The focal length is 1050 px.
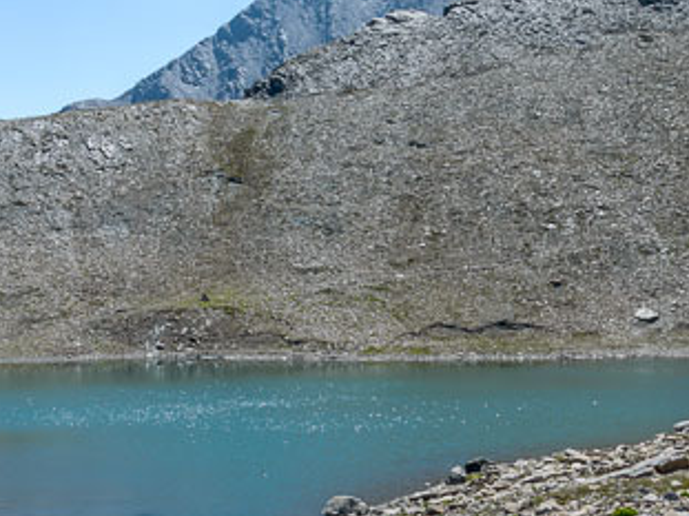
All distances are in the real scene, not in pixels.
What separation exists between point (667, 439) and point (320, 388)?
40320 millimetres

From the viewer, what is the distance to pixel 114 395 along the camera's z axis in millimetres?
75804

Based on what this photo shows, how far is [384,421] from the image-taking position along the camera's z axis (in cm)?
5877

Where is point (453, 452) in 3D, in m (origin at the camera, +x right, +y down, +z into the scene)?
(4.86, 8.74, 47.41)

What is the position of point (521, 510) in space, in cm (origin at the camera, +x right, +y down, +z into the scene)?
(518, 739, 3098)

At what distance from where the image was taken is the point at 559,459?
3862 centimetres

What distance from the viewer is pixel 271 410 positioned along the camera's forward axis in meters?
65.1

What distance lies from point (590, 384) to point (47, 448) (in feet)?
123

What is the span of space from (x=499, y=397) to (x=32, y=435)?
94.4ft

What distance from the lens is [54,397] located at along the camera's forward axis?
2961 inches

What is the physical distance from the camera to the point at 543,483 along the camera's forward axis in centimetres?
3436

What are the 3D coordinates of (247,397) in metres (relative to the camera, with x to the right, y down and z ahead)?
(-6.67, 9.57, 72.25)

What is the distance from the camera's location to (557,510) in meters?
29.7

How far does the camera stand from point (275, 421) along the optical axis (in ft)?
198

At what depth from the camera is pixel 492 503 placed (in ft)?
108
